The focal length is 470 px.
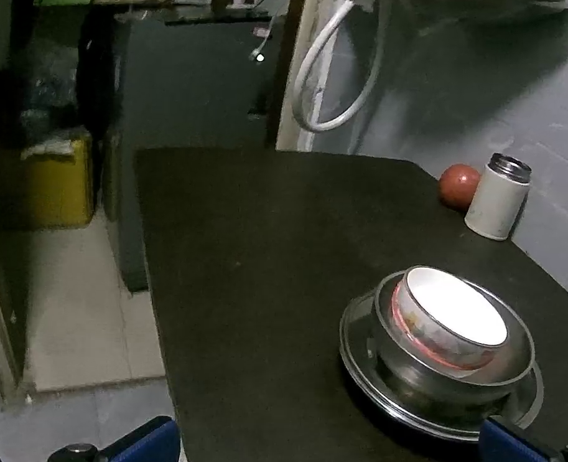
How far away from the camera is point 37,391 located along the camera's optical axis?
1.11 metres

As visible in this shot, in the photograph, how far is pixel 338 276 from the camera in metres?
0.45

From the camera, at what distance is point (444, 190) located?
64.4 cm

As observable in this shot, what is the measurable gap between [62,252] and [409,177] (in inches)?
56.54

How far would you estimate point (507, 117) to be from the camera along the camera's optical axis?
1.990 ft

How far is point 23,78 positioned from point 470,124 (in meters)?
1.66

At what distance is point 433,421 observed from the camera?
26.2 centimetres

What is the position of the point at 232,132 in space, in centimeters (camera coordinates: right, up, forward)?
(-14.9, 28.7, 131.6)

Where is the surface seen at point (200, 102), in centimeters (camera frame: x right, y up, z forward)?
(-23.4, 36.1, 124.4)

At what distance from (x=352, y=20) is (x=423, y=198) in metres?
0.45

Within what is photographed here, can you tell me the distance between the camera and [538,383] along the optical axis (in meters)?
0.30

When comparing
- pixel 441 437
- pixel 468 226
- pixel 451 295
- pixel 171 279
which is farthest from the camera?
pixel 468 226

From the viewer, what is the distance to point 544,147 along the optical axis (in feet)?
1.80

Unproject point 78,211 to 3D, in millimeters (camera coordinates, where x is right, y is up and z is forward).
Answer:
(-851, 106, 1785)

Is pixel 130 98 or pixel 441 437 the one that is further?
pixel 130 98

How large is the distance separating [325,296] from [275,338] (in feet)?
0.25

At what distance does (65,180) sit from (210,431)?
168.5cm

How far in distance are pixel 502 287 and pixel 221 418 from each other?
359mm

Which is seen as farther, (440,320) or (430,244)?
(430,244)

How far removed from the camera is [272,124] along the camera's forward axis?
1096mm

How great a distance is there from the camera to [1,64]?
1.63 m

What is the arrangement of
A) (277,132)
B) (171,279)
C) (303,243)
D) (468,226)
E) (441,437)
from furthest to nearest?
1. (277,132)
2. (468,226)
3. (303,243)
4. (171,279)
5. (441,437)

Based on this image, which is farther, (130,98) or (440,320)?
(130,98)
